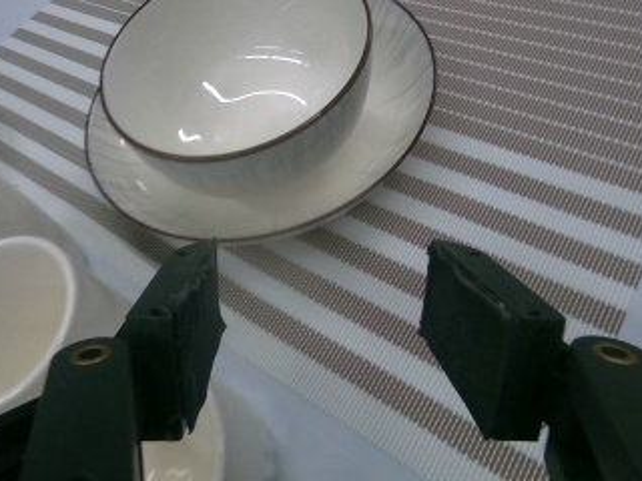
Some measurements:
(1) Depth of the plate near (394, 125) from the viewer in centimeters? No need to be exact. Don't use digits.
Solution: Twenty-two centimetres.
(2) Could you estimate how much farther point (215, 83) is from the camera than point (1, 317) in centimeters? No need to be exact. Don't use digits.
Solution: Six centimetres.
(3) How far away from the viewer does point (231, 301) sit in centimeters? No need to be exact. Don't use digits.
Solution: Twenty centimetres.
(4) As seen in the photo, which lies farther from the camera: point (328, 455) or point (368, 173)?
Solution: Point (368, 173).
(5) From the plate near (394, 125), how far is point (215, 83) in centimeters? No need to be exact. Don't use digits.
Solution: Ten centimetres.
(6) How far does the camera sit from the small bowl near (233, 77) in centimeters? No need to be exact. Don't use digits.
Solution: Twenty-three centimetres.
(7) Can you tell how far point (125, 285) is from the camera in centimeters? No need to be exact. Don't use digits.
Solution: Twenty-one centimetres.
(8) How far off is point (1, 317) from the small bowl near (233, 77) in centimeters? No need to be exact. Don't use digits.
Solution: Sixteen centimetres.
